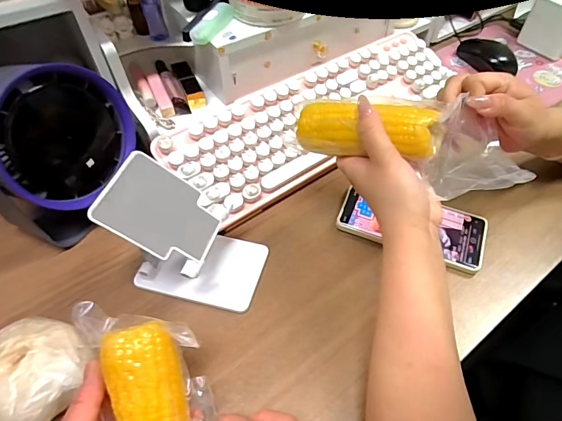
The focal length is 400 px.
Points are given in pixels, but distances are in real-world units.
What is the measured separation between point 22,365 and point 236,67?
366 mm

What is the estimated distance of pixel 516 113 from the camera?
1.149 ft

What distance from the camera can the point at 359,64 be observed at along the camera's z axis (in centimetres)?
56.2

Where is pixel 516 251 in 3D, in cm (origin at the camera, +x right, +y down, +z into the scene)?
(26.7, 4.7, 43.0)

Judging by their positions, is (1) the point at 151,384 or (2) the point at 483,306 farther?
(2) the point at 483,306

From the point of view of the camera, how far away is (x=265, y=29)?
1.565 ft

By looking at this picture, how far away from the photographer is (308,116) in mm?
369

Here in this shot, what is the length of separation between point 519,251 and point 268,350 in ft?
0.981

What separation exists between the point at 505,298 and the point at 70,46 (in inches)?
24.57

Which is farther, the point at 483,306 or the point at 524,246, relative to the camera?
the point at 524,246

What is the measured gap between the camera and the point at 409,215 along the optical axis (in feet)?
0.974

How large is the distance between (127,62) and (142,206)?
11.44 inches

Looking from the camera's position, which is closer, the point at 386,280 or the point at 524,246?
the point at 386,280

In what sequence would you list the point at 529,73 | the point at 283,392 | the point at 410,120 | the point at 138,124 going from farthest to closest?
the point at 529,73, the point at 138,124, the point at 283,392, the point at 410,120

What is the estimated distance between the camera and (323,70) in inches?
21.19

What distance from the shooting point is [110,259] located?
454 mm

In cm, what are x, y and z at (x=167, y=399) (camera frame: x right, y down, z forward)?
(-7.8, 13.2, 28.6)

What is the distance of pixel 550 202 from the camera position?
0.472 metres

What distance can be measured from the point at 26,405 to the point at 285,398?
0.197 meters

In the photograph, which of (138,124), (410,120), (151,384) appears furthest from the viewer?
(138,124)

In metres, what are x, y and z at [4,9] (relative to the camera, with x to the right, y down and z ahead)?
(-0.263, -0.192, 0.409)

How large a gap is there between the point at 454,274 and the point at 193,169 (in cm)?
30.6

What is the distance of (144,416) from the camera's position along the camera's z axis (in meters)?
0.280
